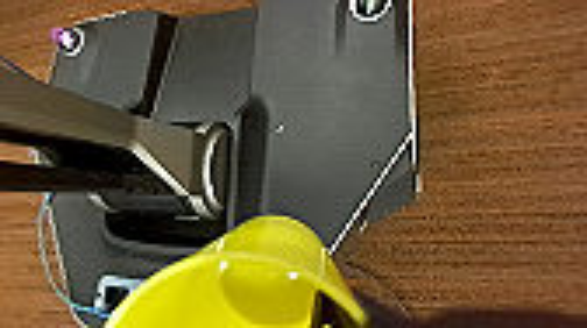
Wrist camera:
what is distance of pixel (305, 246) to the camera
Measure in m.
0.147 m
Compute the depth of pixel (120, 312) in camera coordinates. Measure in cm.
11.7 cm
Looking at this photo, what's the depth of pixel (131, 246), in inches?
17.2 in
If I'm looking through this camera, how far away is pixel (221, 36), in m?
0.555 m
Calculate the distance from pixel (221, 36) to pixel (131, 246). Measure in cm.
37.2 cm
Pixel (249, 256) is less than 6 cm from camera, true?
no
